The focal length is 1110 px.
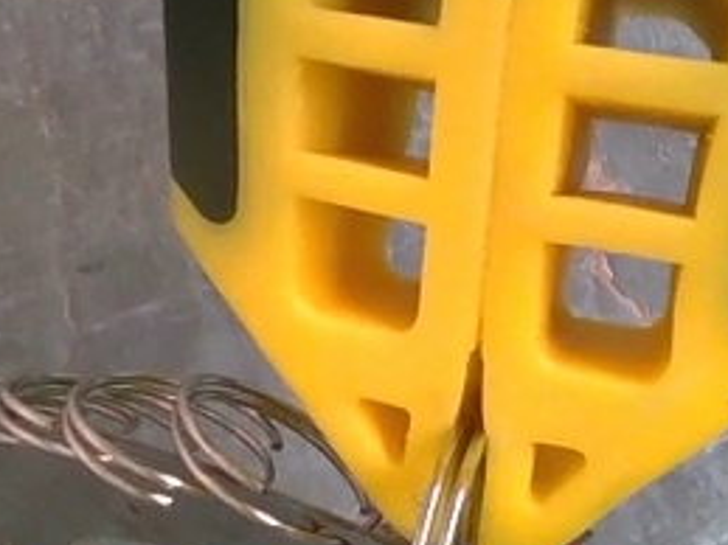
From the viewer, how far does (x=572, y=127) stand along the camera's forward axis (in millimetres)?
78

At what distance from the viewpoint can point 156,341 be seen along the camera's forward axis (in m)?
0.315

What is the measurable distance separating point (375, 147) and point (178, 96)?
1.7 centimetres

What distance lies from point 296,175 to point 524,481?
0.031 meters

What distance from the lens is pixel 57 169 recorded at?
347 mm

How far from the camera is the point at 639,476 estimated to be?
8.6cm

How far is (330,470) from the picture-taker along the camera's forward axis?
29.2 centimetres

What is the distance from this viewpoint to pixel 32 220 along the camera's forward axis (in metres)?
0.338

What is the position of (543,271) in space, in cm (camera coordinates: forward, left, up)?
(8.2, -1.3, 0.0)

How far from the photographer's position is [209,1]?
0.079 meters

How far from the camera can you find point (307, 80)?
0.266ft

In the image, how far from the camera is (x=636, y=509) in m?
0.281

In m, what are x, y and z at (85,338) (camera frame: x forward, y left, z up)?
(0.317, 0.080, -0.019)

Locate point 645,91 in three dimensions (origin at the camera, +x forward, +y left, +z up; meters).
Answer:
(0.073, -0.019, 0.012)

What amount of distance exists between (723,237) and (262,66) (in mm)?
35
